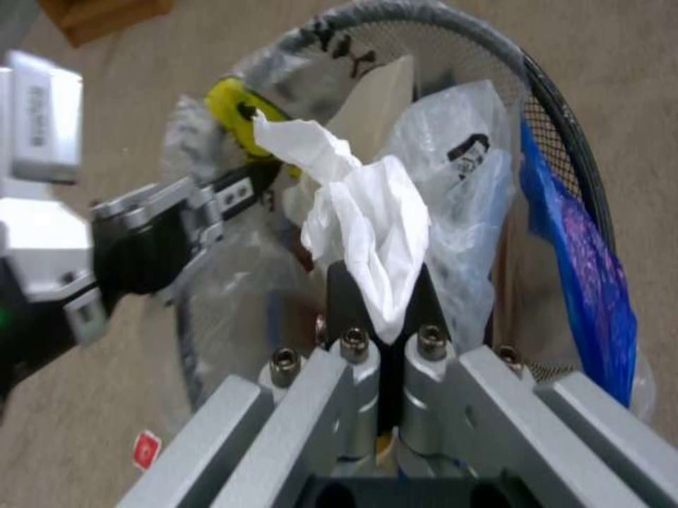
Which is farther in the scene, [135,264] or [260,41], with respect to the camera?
[260,41]

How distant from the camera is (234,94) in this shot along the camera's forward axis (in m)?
0.23

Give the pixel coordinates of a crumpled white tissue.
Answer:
[368, 219]

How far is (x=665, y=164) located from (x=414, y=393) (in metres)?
0.66

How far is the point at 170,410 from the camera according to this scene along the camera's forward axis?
0.22 metres

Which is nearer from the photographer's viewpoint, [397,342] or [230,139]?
[397,342]

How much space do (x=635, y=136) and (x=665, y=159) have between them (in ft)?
0.16

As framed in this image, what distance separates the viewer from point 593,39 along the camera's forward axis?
63.5 cm

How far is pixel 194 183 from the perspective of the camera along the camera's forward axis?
0.22 m

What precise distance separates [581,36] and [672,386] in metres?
0.49

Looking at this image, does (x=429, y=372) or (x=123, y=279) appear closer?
(x=429, y=372)

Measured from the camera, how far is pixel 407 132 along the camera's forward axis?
0.675 ft

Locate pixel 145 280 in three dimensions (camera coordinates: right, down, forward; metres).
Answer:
(-0.106, 0.011, 0.186)

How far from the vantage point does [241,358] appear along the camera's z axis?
0.849ft

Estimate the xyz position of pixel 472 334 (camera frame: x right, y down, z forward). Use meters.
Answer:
(0.066, 0.030, 0.170)

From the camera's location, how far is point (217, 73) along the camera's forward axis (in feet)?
2.98

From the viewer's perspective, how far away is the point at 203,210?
223 mm

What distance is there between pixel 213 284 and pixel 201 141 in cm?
7.6
